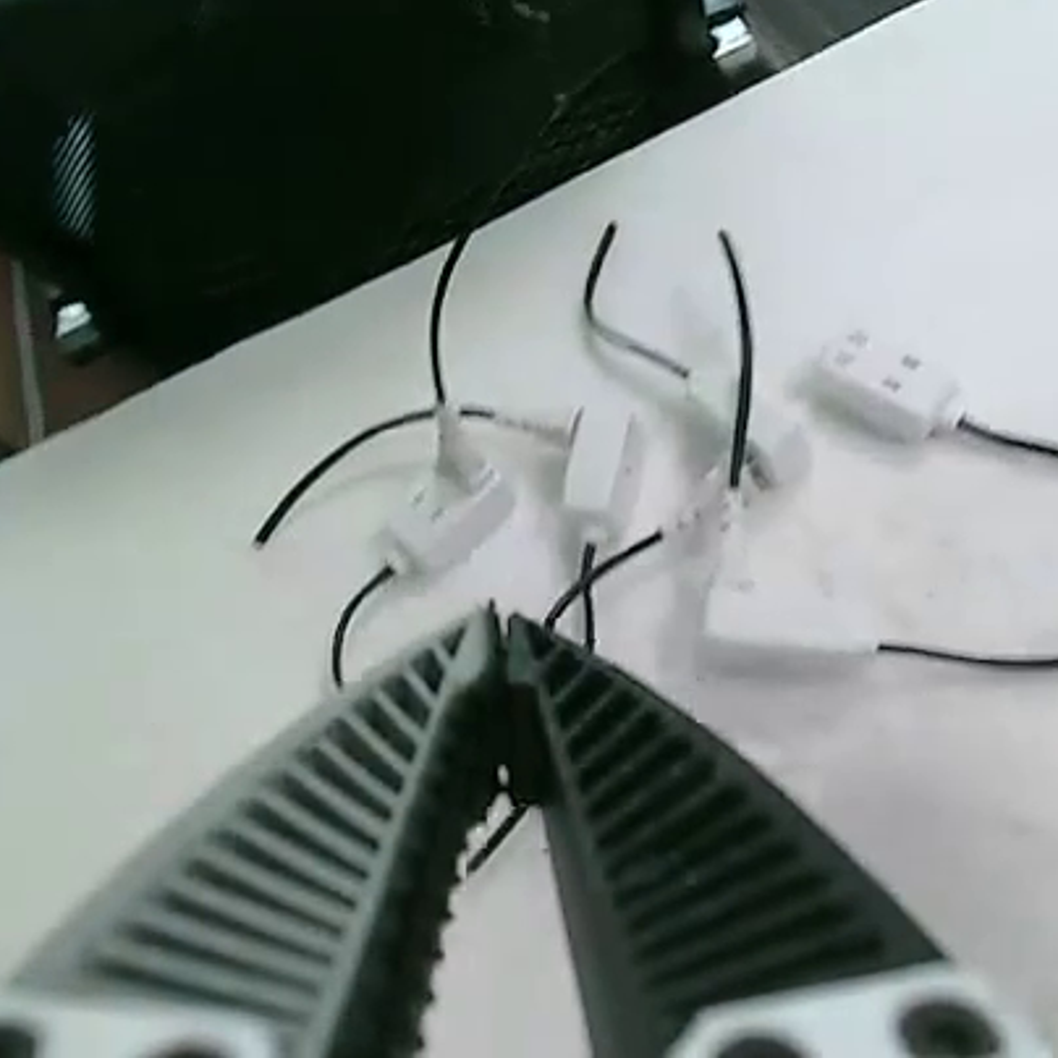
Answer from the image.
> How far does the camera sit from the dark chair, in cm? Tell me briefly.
From the viewpoint of this photo, the dark chair is 61.9 centimeters away.
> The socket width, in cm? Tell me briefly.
The width across the socket works out to 3.3 centimeters.
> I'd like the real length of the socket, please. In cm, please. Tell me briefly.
Tip to tip, the socket measures about 5.6 centimeters.
